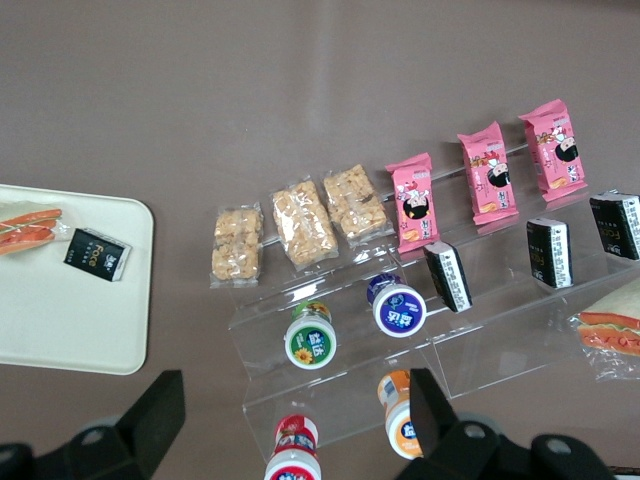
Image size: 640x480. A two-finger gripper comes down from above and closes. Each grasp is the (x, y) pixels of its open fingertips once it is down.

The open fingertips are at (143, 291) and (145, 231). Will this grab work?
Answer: No

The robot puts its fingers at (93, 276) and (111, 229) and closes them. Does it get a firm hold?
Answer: Yes

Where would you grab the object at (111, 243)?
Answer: [[95, 222], [105, 282]]

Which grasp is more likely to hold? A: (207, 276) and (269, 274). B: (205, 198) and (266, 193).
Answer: A

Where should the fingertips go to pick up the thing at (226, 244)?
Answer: [[209, 244], [269, 247]]

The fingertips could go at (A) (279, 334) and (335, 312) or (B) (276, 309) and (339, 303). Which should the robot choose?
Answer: A

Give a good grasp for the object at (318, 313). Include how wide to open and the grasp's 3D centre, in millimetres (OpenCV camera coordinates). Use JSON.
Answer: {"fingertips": [[277, 333], [343, 336]], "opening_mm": 75, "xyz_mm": [-16, 107, 438]}

